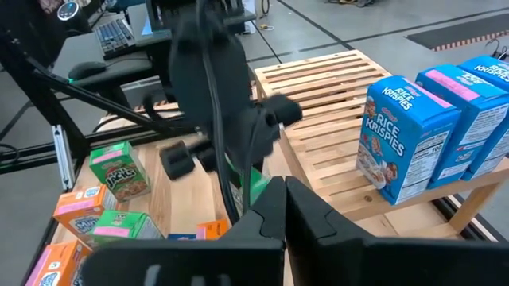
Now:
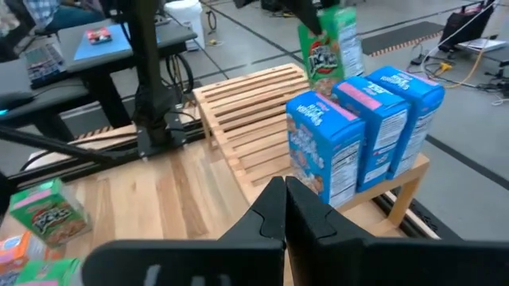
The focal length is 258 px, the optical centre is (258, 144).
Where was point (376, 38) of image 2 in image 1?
[442, 31]
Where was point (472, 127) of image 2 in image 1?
out of view
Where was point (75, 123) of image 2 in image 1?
[133, 95]
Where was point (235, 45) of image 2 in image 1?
[286, 31]
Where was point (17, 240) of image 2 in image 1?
[96, 190]
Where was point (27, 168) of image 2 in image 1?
[99, 130]
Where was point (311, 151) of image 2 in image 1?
[390, 137]
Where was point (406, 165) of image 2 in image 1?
[488, 167]
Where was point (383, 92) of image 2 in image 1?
[481, 83]
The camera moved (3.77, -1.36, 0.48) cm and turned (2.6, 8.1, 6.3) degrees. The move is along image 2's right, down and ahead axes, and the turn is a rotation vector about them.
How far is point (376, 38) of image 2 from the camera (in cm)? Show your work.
Match in image 1: (442, 31)
Lens distortion: small
Corrected for the turn = (442, 31) rotated by (-2.6, -8.1, -6.3) degrees = (378, 37)
Disparity in x = 378 - 376 = 2 px, too small to triangulate
Depth ≈ 348.3 cm
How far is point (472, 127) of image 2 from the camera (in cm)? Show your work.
Match in image 1: out of view, so can't triangulate
Depth ≈ 192.2 cm
